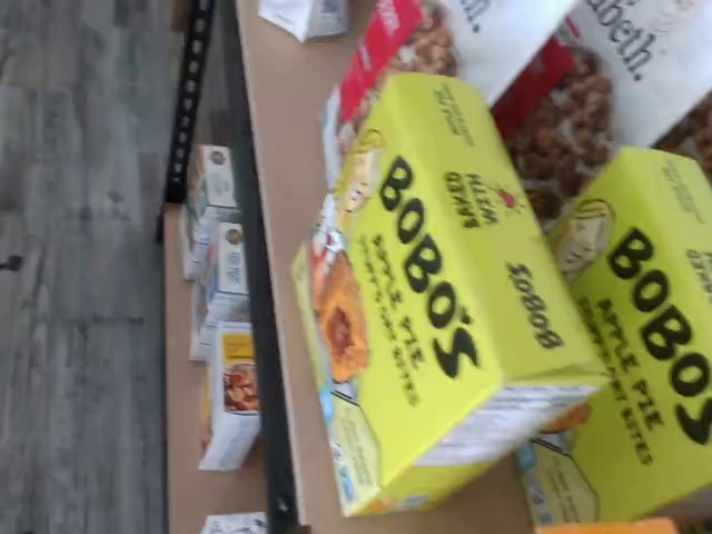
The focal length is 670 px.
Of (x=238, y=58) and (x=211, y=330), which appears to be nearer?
(x=238, y=58)

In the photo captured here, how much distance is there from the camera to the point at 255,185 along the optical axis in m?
0.47

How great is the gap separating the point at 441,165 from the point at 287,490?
0.619 ft

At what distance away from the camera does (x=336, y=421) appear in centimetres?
33.5

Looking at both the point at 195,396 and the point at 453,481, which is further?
the point at 195,396

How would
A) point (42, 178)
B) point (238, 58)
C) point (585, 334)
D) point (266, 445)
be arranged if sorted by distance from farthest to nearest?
point (42, 178) > point (238, 58) > point (266, 445) > point (585, 334)

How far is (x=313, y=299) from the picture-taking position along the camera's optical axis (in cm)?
36.5

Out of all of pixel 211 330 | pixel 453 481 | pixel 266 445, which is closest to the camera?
pixel 453 481

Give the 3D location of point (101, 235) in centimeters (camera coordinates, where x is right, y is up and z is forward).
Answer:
(-48.3, 8.0, 123.4)

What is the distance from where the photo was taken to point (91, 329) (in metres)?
1.12

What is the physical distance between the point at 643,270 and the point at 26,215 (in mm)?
1178

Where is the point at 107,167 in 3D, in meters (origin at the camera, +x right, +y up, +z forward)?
(-0.511, 0.221, 1.336)

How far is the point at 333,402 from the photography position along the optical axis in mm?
338

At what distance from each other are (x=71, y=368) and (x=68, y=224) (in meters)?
0.30

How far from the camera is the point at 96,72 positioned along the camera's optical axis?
1490mm

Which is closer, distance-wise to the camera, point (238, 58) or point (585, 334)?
point (585, 334)

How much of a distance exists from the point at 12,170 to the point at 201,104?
1.459ft

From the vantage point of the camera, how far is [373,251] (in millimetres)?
303

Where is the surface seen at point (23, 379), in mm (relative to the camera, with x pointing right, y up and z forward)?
(-523, -154, 1034)

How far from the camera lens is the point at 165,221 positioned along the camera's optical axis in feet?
3.96

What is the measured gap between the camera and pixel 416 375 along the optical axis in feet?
0.88

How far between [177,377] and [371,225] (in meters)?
0.80

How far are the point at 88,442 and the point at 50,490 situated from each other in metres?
0.08
